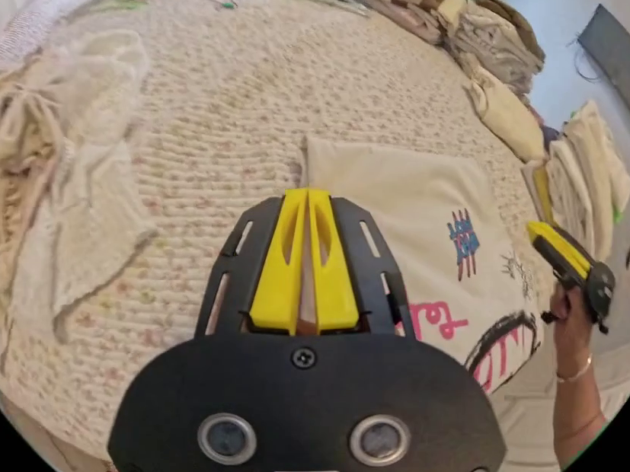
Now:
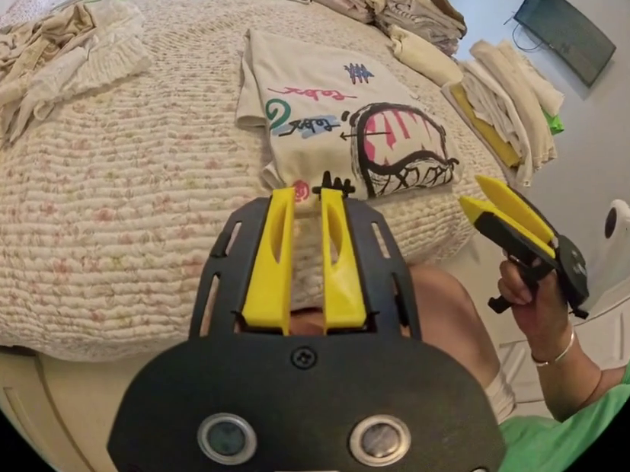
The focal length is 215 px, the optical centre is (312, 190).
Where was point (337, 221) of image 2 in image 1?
moved
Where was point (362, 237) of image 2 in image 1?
moved
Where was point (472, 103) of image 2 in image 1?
[553, 197]
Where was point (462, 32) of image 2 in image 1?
[539, 68]
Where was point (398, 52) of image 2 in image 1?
[482, 109]
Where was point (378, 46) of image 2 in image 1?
[457, 94]
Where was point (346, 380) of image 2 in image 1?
on the gripper
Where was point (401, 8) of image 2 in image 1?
[481, 35]
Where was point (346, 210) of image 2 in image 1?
moved
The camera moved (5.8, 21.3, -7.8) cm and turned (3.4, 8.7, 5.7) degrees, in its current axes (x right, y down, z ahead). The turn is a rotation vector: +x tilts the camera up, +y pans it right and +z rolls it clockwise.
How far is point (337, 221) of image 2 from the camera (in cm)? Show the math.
Match in image 1: it moved, so can't triangulate
Depth ≈ 9.9 cm
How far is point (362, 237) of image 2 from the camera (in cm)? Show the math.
Match in image 1: it moved, so can't triangulate
Depth ≈ 8.9 cm
